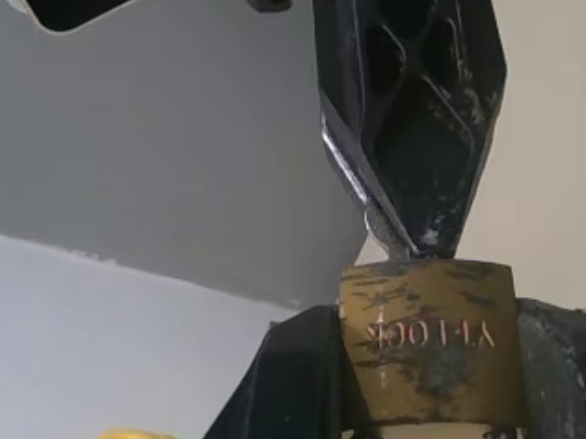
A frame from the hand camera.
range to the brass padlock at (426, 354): 3.5 in.
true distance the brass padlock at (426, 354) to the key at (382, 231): 1.1 in.
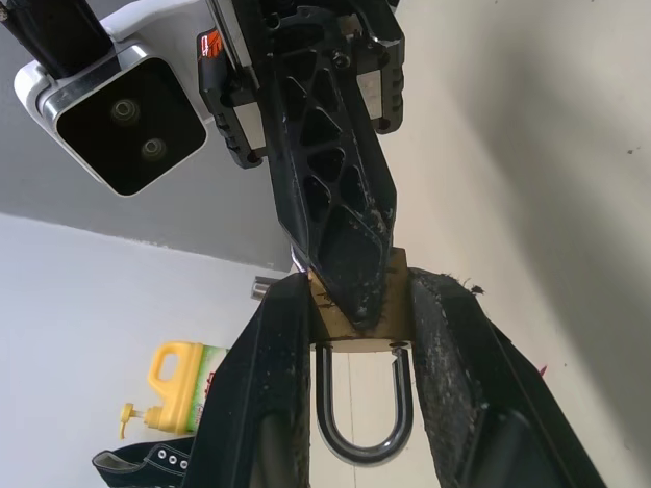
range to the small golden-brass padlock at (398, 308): 3.5 in.
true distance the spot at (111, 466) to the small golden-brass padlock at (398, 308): 23.9 in.
